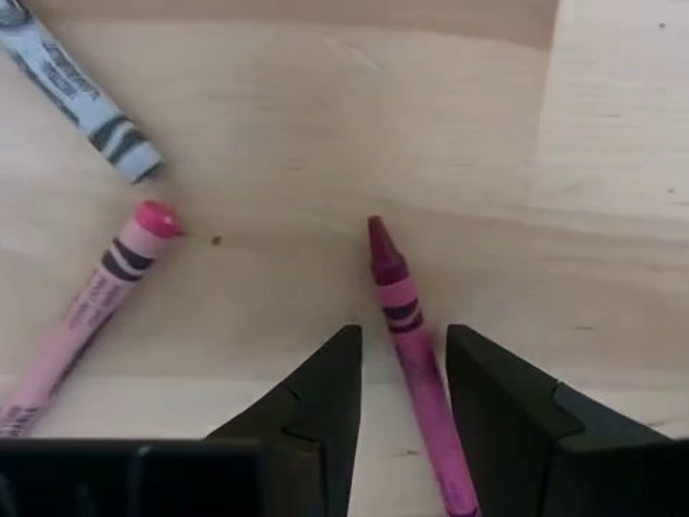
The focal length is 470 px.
<question>Starting at the maroon crayon at (x=389, y=280) and applying the offset to the pink crayon at (x=79, y=323) twice, on which side of the pink crayon at (x=79, y=323) do you land, right or left?</question>
<answer>left</answer>
<question>To get the maroon crayon at (x=389, y=280) sliding toward the grey crayon at (x=66, y=86), which side of it do I hit, left or right, camera view?</question>
<answer>right</answer>
<question>If the gripper's lateral error is its position minus the pink crayon at (x=79, y=323)'s, with leftward positive in the camera view, is that error positive or negative?</question>
<answer>negative</answer>
